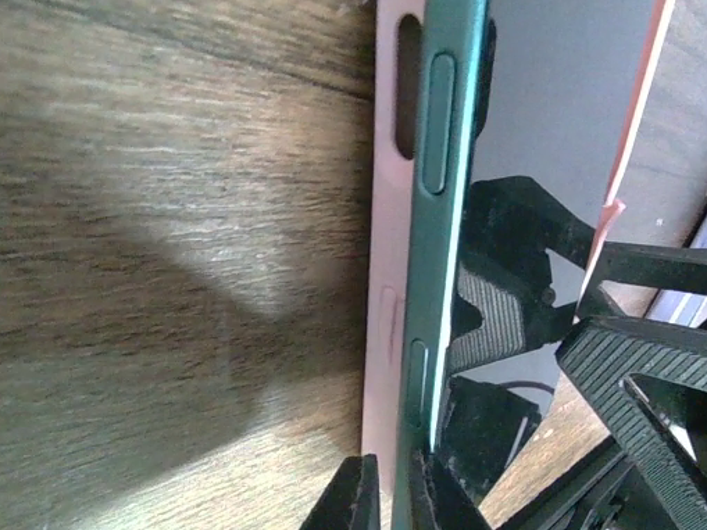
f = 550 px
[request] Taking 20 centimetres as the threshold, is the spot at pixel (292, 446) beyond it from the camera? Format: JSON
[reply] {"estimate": false}
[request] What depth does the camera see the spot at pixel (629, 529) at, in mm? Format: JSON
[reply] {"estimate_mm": 420}
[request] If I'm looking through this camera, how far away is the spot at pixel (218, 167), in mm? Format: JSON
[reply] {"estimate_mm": 71}
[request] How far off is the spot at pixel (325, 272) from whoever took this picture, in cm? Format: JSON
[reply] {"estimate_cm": 9.3}
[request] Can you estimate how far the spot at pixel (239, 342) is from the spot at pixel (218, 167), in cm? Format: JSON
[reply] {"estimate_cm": 2.9}
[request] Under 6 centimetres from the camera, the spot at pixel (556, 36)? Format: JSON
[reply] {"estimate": false}
